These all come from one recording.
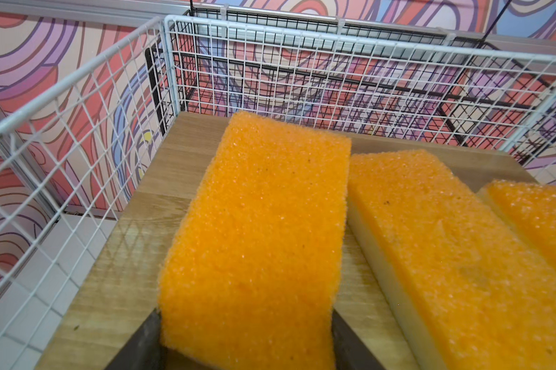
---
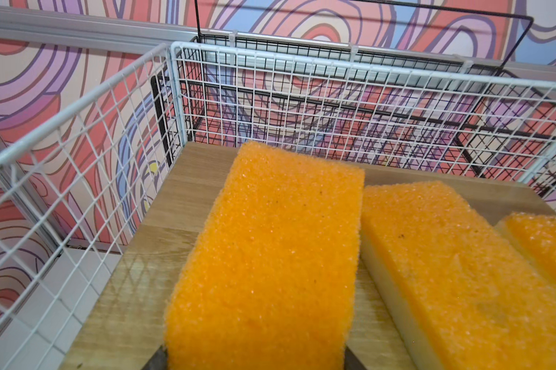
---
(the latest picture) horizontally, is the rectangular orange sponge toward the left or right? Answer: right
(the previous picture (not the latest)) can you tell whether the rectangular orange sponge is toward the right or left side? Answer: right
